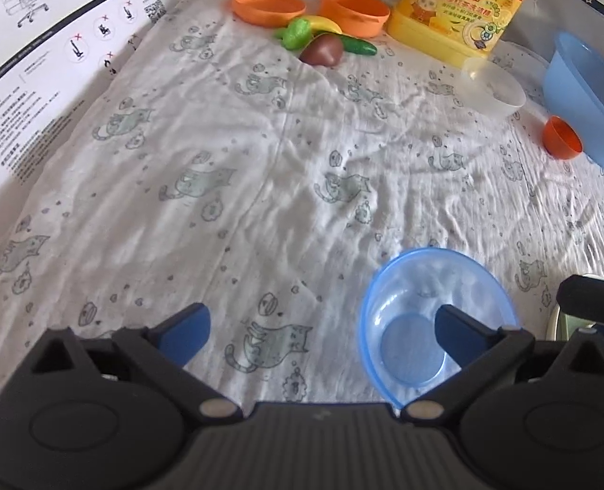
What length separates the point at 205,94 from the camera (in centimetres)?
28.5

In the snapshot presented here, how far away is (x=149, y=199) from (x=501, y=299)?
0.794ft

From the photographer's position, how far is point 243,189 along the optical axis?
246 millimetres

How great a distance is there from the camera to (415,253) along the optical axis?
0.642 ft

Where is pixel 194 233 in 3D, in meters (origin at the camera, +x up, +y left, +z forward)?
(0.007, 0.070, 0.223)

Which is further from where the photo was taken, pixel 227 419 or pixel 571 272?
pixel 571 272

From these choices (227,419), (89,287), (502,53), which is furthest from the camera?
(502,53)

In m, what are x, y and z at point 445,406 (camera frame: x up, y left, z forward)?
(-0.033, -0.029, 0.062)

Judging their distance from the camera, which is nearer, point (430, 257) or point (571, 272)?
point (430, 257)

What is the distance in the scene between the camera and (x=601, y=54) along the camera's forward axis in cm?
40.7

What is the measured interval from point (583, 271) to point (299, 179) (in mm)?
313

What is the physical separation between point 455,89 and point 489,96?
2.03 inches

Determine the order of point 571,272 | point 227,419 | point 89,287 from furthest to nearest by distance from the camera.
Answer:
point 571,272 > point 89,287 > point 227,419

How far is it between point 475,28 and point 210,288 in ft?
1.443

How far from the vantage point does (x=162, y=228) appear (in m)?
0.219

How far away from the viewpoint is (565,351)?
0.233 ft

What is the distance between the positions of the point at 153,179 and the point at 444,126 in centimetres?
28.7

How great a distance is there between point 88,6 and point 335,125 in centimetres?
31.2

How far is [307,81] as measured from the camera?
1.040 ft

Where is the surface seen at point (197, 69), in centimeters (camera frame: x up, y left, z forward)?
(16.9, 10.3, 30.2)

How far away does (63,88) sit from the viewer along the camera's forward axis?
0.263 meters

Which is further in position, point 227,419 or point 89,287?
point 89,287

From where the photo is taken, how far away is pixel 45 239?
7.78 inches
